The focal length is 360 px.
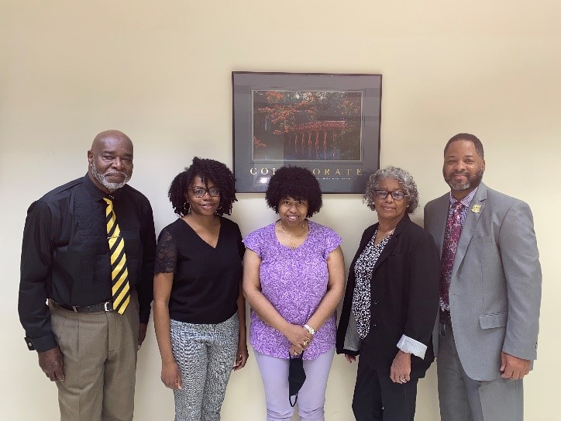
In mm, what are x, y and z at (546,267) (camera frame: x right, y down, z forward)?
(1680, 362, 2279)

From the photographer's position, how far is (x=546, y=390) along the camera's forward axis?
7.64 feet

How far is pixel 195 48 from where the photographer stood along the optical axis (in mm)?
2105

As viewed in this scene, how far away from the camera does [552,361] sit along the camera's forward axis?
2.32 m

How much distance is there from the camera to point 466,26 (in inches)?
85.4

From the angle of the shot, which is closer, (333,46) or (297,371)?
(297,371)

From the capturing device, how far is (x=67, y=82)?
208 cm

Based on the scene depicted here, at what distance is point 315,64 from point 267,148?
576 mm

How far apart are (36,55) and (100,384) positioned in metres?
1.84

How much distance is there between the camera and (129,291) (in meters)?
1.75

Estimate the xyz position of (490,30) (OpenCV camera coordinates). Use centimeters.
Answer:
(127, -108, 218)

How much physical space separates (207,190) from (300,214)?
0.48 meters

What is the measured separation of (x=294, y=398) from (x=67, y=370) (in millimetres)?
1124

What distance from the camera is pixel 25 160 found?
210 centimetres

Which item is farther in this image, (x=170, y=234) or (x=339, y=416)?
(x=339, y=416)

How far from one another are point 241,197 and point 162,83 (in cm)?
81

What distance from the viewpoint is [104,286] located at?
66.6 inches

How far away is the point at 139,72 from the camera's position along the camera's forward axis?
210cm

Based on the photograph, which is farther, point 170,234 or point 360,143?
point 360,143

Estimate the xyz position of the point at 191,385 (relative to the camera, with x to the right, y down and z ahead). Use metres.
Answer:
(-0.45, 0.88, 1.81)

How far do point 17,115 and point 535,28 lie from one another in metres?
3.11
